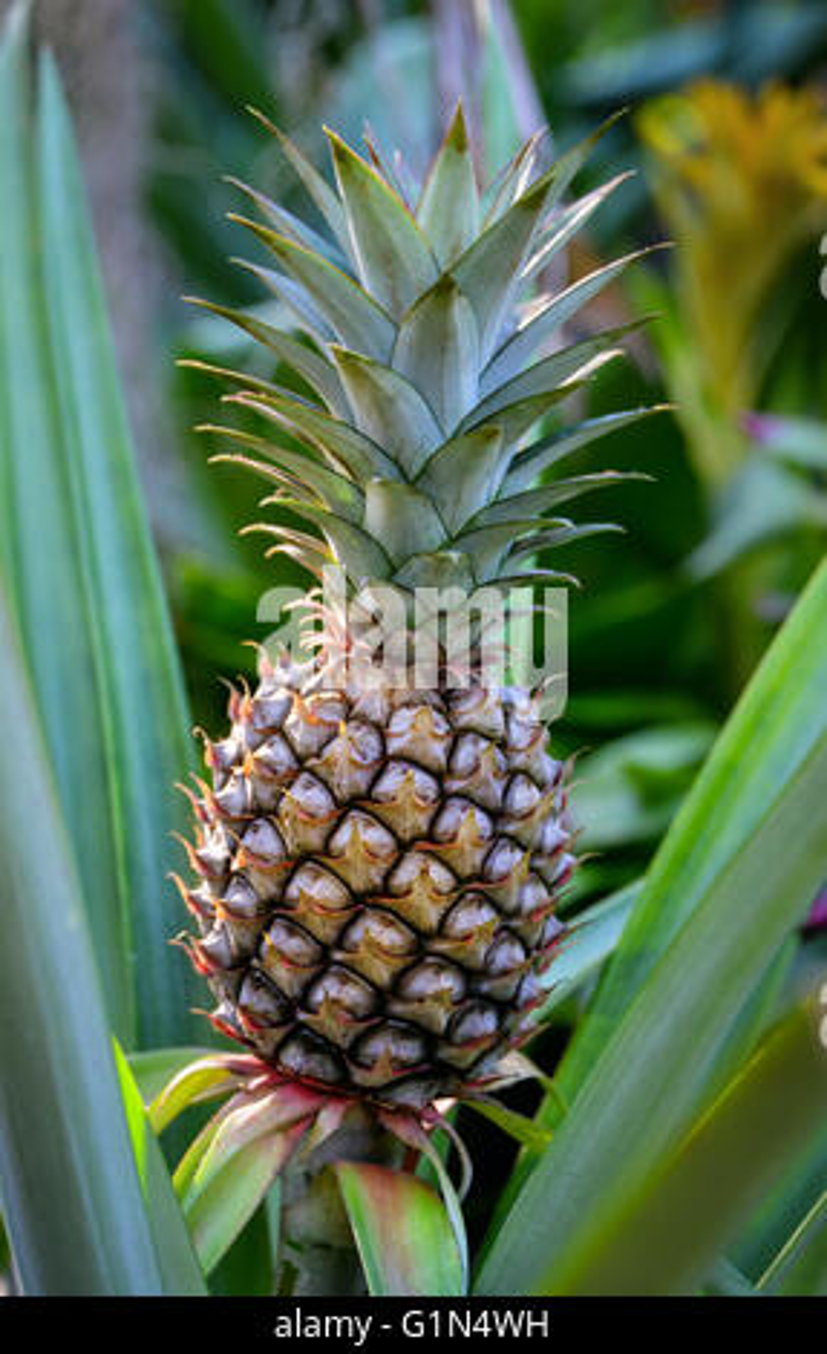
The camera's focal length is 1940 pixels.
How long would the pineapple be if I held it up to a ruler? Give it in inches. 11.4 in.
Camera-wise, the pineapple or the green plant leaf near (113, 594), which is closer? The pineapple.
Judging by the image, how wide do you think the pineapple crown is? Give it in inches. 5.6 in.
